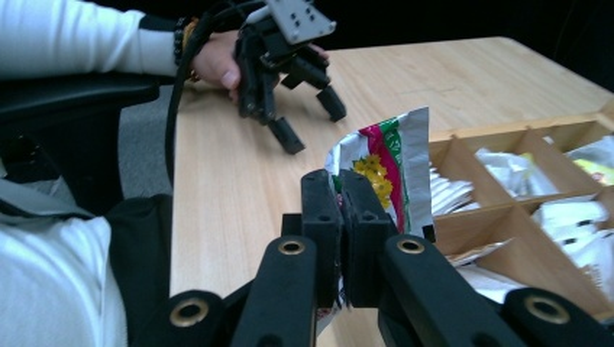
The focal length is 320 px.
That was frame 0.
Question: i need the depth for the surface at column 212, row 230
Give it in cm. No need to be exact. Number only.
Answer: 26

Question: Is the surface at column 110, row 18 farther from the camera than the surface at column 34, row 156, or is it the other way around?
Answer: surface at column 34, row 156

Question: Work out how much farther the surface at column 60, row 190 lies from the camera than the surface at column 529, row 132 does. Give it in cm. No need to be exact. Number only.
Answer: 82

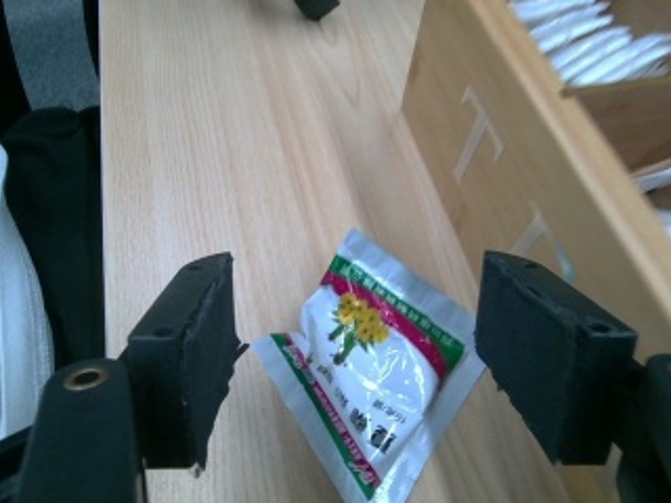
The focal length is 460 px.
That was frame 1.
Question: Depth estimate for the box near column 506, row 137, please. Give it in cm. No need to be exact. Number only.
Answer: 15

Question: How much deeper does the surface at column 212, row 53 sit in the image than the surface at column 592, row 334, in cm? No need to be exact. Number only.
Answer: 18

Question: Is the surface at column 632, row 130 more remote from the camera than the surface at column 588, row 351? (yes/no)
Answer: Yes

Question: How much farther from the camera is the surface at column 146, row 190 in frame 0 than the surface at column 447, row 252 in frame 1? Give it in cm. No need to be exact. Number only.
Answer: 87

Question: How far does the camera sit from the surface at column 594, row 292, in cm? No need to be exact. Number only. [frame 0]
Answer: 15

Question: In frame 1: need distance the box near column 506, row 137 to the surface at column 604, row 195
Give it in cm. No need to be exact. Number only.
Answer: 4

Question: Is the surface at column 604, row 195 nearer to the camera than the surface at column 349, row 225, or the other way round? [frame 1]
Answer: surface at column 604, row 195

